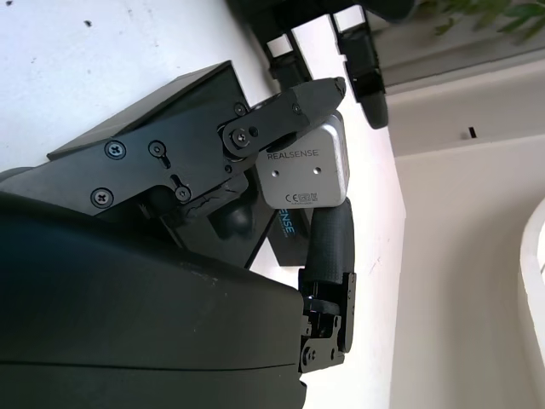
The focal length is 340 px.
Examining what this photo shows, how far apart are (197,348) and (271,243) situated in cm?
18.7

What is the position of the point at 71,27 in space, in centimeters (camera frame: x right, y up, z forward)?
(-8.8, 7.5, 14.0)

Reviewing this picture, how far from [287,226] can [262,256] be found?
1.24 inches

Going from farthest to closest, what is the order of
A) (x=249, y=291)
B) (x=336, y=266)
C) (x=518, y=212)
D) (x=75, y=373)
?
(x=518, y=212) > (x=336, y=266) > (x=249, y=291) > (x=75, y=373)

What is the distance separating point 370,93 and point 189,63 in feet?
0.48

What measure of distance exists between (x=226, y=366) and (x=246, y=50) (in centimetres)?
25.0

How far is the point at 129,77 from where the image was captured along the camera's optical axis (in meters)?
0.16

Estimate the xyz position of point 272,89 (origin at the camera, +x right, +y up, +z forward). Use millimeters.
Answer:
(-7, 103, 298)

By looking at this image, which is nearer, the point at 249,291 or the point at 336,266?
the point at 249,291

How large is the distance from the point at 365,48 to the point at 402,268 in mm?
686

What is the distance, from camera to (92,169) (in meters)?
0.07

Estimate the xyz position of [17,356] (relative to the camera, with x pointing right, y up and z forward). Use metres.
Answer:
(-0.036, -0.021, 0.045)

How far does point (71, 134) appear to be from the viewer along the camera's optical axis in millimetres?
136

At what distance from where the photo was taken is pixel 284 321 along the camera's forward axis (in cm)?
9.0

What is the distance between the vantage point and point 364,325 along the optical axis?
0.49m

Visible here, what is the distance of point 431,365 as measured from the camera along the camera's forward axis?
0.65 metres

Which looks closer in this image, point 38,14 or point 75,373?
point 75,373

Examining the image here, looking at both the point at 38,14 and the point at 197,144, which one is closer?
the point at 197,144

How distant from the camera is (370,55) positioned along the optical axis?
0.25 m

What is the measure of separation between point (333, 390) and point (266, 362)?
0.32 m

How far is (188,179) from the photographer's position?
83mm

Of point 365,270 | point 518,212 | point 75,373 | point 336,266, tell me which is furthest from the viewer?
point 518,212

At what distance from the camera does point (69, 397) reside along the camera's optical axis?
0.164 ft
